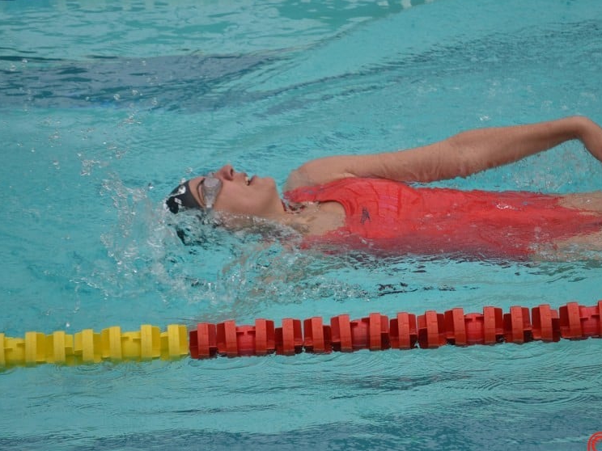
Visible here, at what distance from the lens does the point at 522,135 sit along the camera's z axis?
661 cm

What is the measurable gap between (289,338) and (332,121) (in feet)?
12.8

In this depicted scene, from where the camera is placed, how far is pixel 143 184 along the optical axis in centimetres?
840

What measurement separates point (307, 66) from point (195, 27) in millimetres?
1429

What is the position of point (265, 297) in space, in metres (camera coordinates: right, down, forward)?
(-0.13, 0.26, 6.23)

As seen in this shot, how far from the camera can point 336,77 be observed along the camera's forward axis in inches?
404

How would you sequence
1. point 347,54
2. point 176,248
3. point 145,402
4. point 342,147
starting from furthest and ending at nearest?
point 347,54, point 342,147, point 176,248, point 145,402

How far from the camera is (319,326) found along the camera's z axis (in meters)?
5.54

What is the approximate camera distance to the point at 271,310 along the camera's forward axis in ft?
20.9

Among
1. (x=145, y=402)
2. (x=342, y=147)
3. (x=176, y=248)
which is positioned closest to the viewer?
(x=145, y=402)

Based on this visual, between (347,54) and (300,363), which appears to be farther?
(347,54)

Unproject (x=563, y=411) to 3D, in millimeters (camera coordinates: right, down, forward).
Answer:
(753, 535, 4983)

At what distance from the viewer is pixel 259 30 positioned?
11.7 m

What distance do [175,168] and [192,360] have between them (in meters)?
3.06

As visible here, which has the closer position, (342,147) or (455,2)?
(342,147)

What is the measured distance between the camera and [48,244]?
7.57 m

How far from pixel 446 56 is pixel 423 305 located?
4112 millimetres

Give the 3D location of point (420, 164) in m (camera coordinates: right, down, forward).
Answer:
(0.47, -0.24, 6.84)

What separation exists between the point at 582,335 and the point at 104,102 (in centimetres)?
505

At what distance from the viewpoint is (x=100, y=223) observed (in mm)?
7823

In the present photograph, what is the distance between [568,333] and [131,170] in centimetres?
364

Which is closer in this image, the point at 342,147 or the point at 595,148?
the point at 595,148

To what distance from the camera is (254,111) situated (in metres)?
9.70
